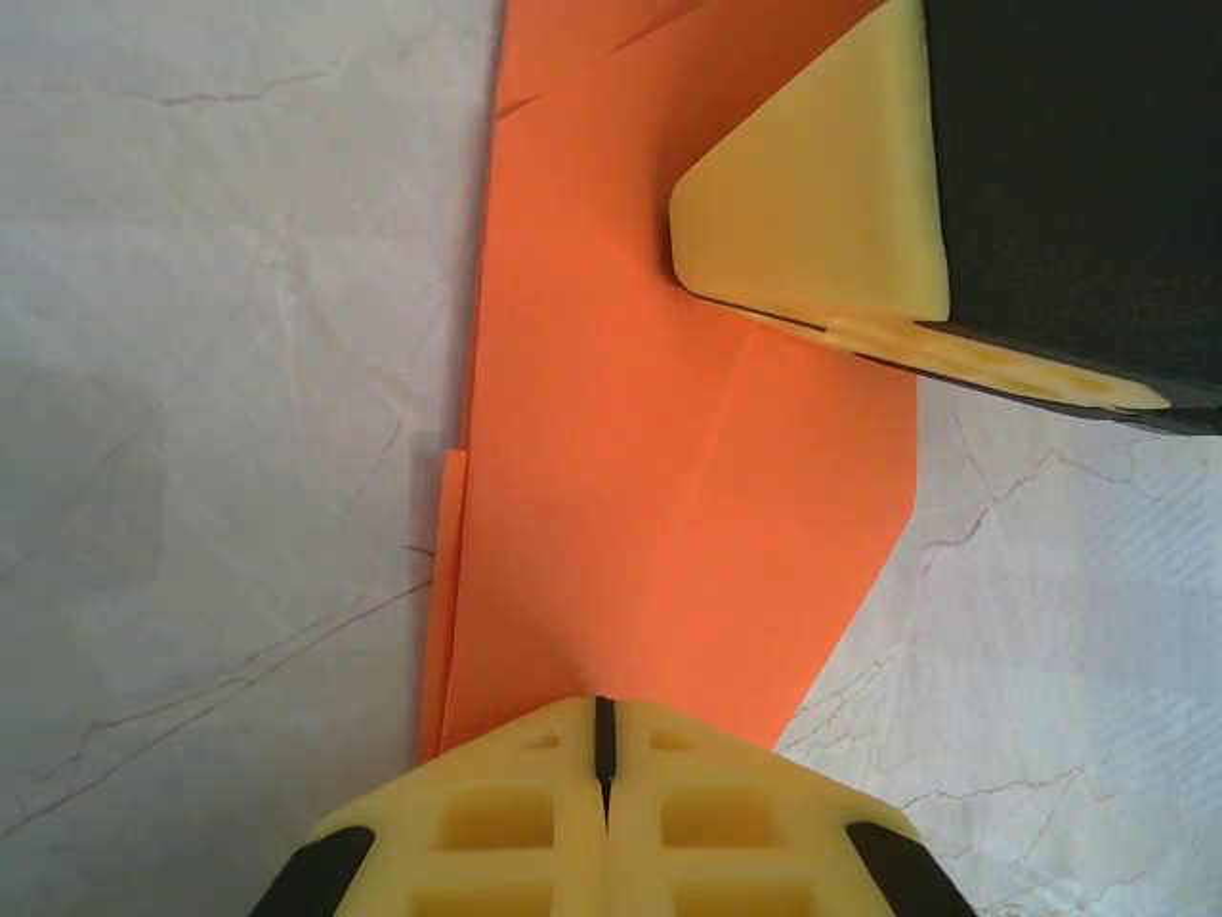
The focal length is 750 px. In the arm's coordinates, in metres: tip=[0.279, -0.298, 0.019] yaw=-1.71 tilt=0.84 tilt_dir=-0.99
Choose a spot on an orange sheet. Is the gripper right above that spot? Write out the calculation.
Orange sheet: at (684, 511)
Going straight down, the gripper lands at: (580, 735)
Offset right in the picture: about 0.017 m
Offset up in the picture: about 0.029 m
Picture right, in the arm's axes = (cos(yaw), sin(yaw)) = (cos(-1.71), sin(-1.71)) = (-0.139, -0.990)
Picture up, in the arm's axes = (-sin(yaw), cos(yaw)) = (0.990, -0.139)
Move = offset right * picture right + offset up * picture up = 0.017 * (-0.139, -0.990) + 0.029 * (0.990, -0.139) = (0.026, -0.021) m
New position = tip + move = (0.279, -0.298) + (0.026, -0.021) = (0.305, -0.319) m
Length of the move = sqrt(0.026^2 + (-0.021)^2) = 0.033 m
Lined up (within 0.02 m)? 0.033 >= 0.02, so no
